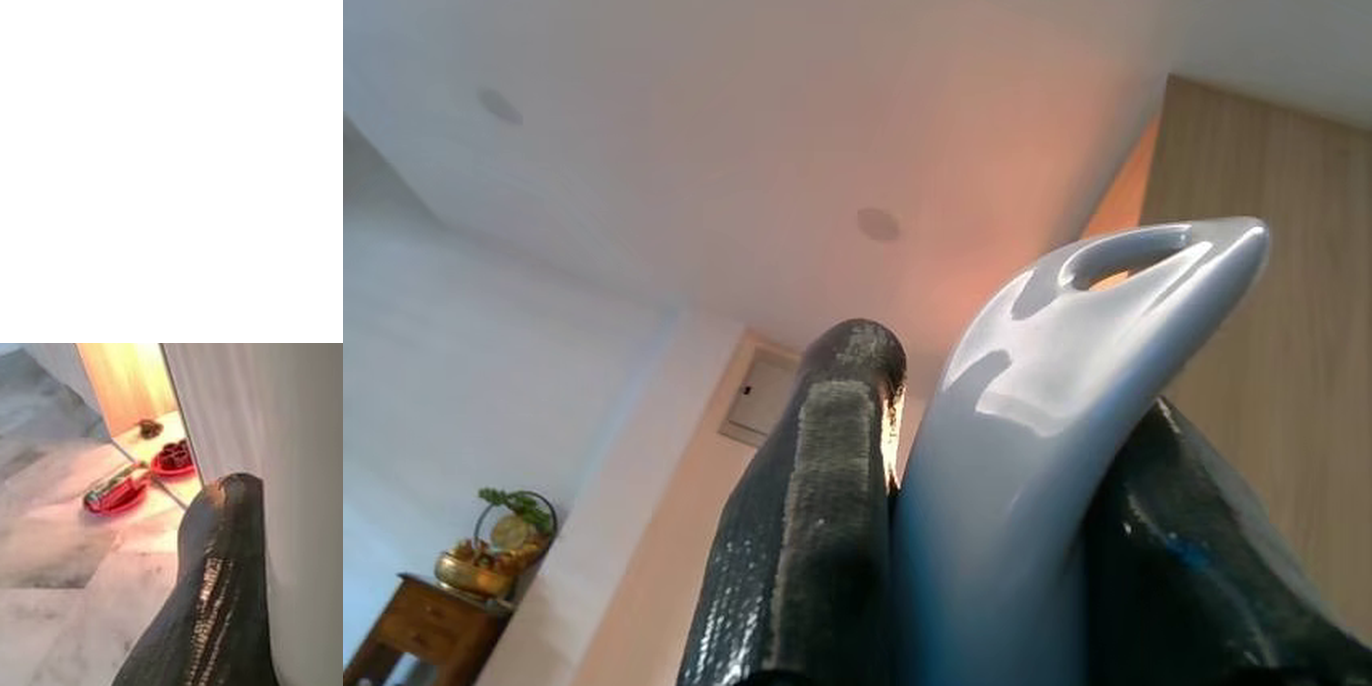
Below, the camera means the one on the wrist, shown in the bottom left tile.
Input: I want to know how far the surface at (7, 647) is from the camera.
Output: ~1.325 meters
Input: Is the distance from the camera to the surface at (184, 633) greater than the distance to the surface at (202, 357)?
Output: no
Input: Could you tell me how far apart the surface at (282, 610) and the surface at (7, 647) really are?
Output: ~1.320 meters
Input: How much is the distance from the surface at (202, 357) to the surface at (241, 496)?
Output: ~0.975 meters
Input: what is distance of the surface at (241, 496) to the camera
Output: ~0.082 meters
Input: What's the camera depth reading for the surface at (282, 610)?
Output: ~0.060 meters
